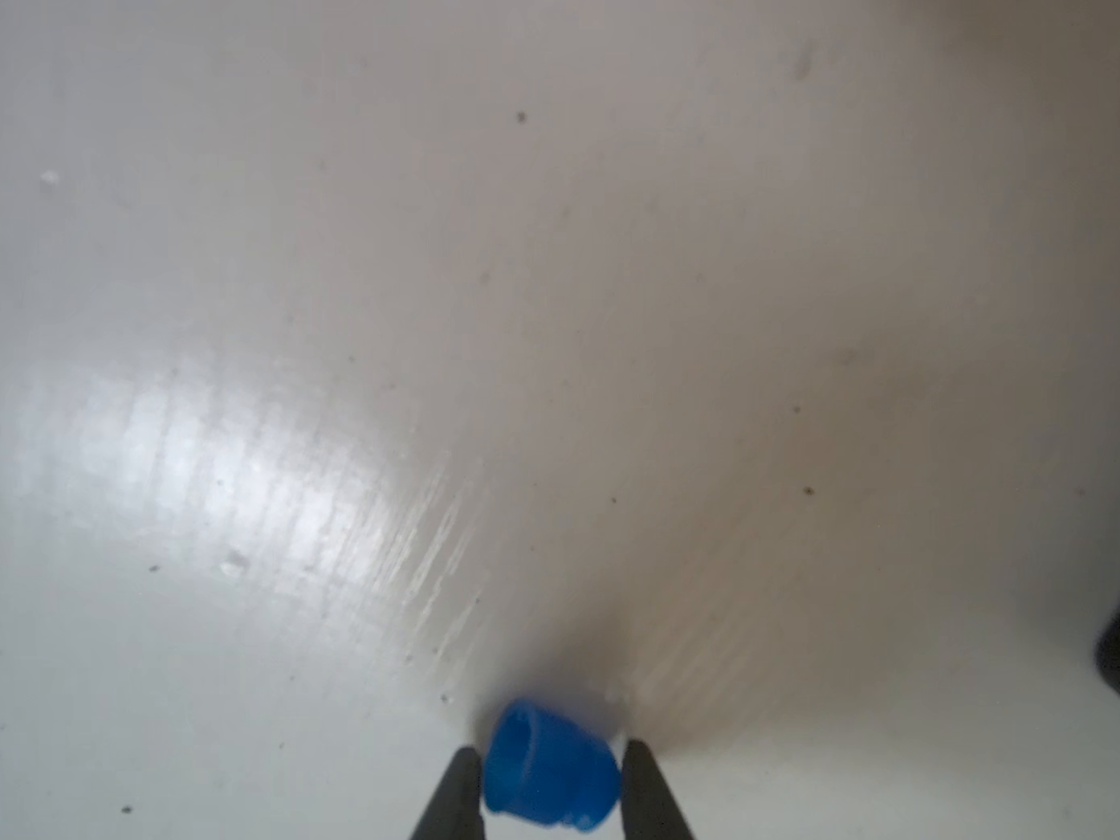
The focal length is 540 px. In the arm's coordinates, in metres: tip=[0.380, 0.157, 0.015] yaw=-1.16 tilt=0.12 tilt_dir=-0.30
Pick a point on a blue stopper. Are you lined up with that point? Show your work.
Blue stopper: pixel (551, 771)
Where the gripper would land: (543, 779)
Gap right in the image ≈ 0.001 m
Gap up in the image ≈ 0.009 m
Image right, in the arm's axes = (cos(yaw), sin(yaw)) = (cos(-1.16), sin(-1.16)) = (0.399, -0.917)
Image up, in the arm's axes = (-sin(yaw), cos(yaw)) = (0.917, 0.399)
Move = gap right × image right + gap up × image up = 0.001 × (0.399, -0.917) + 0.009 × (0.917, 0.399) = (0.009, 0.003) m
Target = tip + move = (0.380, 0.157) + (0.009, 0.003) = (0.389, 0.160) m
Length of the move = √(0.009² + 0.003²) = 0.009 m
Lined up (within 0.02 m)? 0.009 < 0.02, so yes
